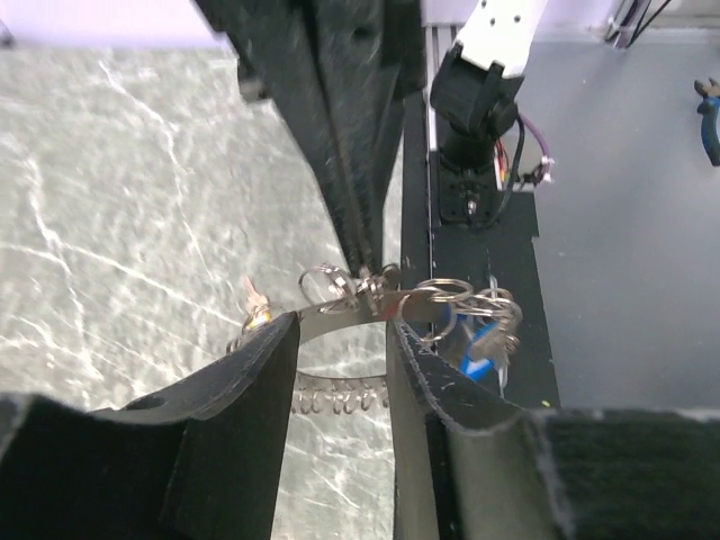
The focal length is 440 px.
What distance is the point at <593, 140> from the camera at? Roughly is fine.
I'd say 58 centimetres.
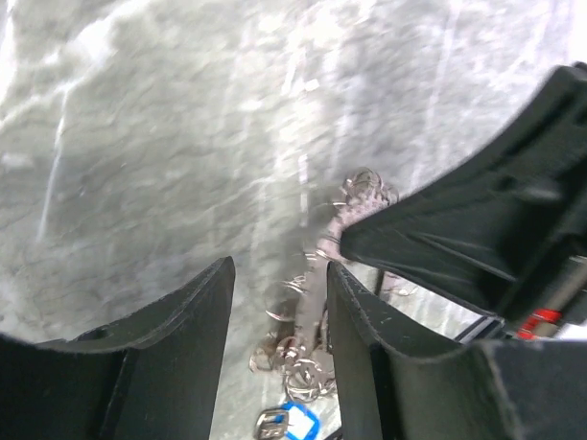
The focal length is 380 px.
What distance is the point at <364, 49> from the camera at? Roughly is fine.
I'd say 26 centimetres.
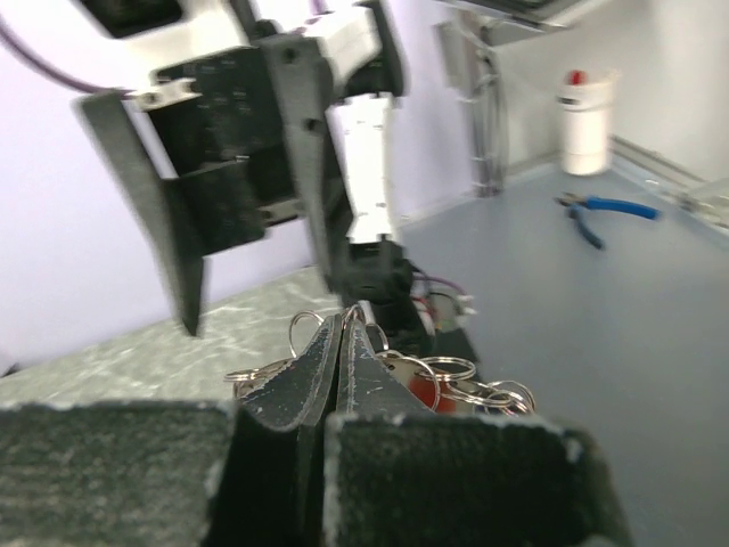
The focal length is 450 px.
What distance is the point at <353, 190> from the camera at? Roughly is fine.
I'd say 56 centimetres.
